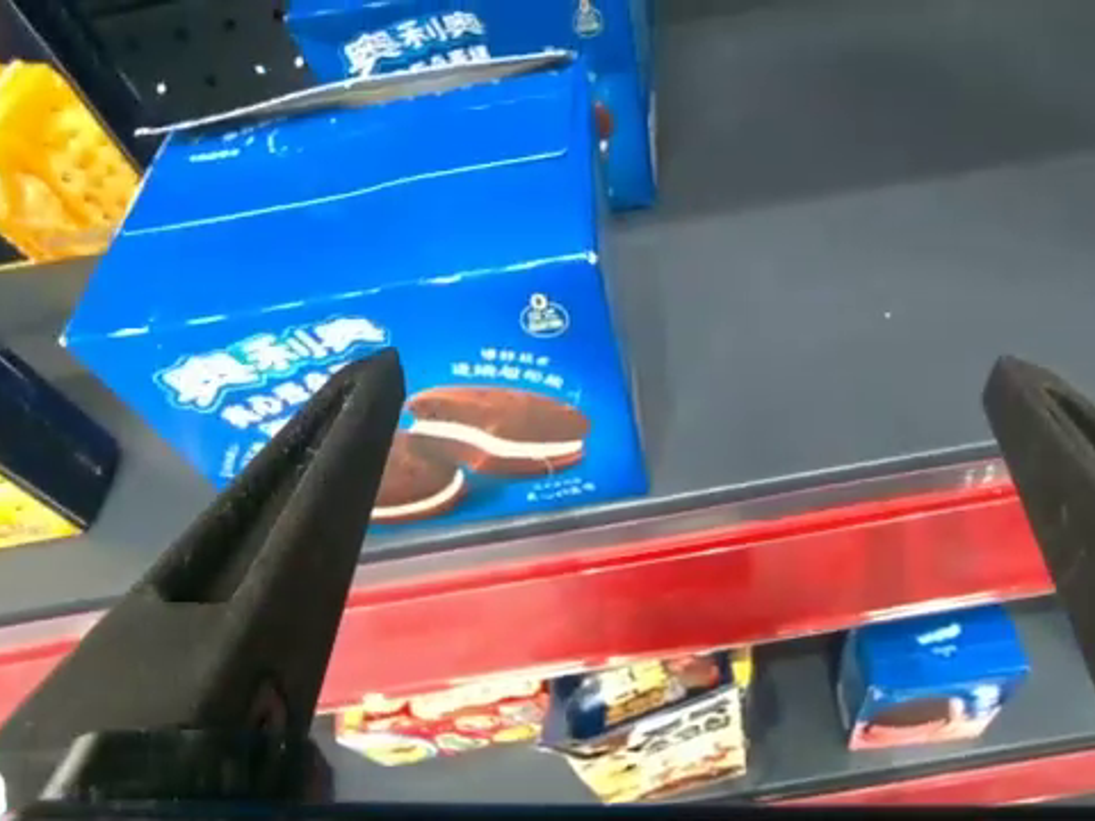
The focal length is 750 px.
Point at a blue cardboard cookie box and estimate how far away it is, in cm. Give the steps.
Location: (400, 297)
Edges: (81, 360), (602, 281)
Size in the image = √((602 - 81)² + (360 - 281)²) = 527 px
Real size ≈ 10.7 cm
Depth = focal length · real size / size in the image = 750 · 10.7 / 527 = 15.2 cm
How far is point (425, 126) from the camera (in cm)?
17.2
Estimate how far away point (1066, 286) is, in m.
0.236
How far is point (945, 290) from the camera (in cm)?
24.1
